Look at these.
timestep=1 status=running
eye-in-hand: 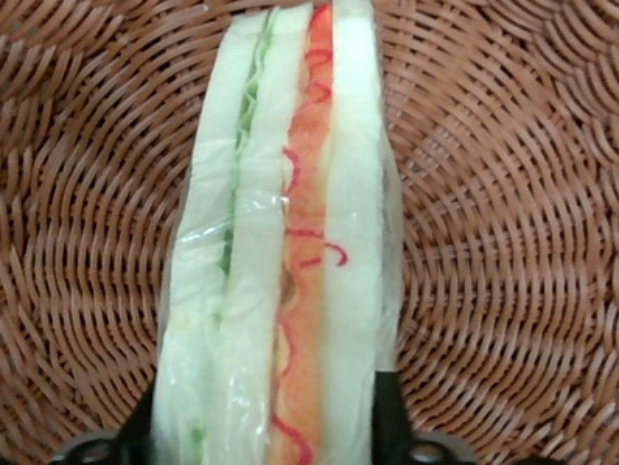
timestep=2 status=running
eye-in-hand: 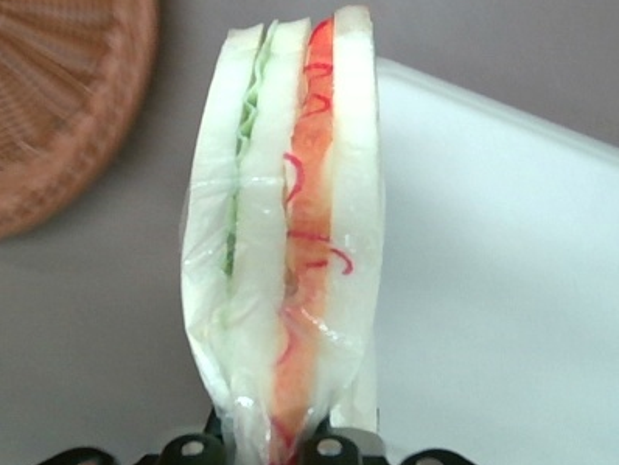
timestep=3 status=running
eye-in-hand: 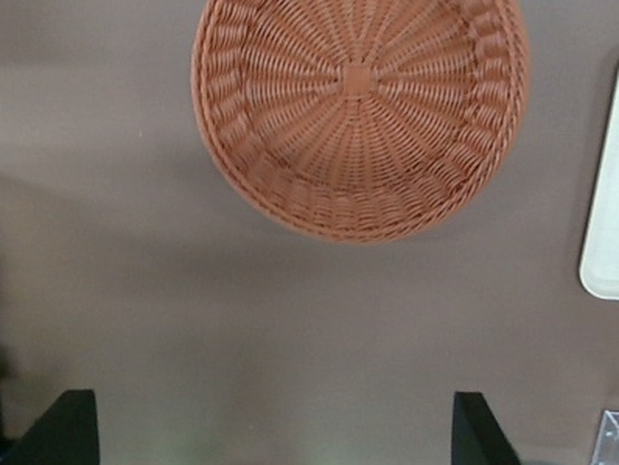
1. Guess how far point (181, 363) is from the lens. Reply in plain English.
Measured from the camera, point (181, 363) is 692 millimetres away.
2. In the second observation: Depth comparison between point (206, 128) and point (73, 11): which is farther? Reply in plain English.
Between point (206, 128) and point (73, 11), the greater distance from the camera belongs to point (73, 11).
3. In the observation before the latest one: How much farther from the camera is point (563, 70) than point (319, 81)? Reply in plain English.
The depth of point (563, 70) exceeds that of point (319, 81) by 198 millimetres.
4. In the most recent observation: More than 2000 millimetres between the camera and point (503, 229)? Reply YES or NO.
NO
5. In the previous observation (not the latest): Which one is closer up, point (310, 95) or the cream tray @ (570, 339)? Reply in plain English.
Looking at point (310, 95) and the cream tray @ (570, 339), what sits nearer the lens is point (310, 95).
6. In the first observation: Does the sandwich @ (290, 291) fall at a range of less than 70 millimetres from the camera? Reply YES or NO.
NO
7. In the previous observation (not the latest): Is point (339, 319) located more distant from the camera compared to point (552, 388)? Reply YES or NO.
NO
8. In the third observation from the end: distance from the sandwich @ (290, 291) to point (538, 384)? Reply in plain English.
Measured point to point, the sandwich @ (290, 291) and point (538, 384) are 137 millimetres apart.
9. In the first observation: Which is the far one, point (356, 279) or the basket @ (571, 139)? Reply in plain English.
Between point (356, 279) and the basket @ (571, 139), the greater distance from the camera belongs to the basket @ (571, 139).
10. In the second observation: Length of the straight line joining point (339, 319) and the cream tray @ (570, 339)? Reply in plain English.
The actual distance between point (339, 319) and the cream tray @ (570, 339) is close to 325 millimetres.
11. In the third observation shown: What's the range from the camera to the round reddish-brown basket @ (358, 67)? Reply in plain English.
From the look of it, the round reddish-brown basket @ (358, 67) is 556 millimetres from the camera.
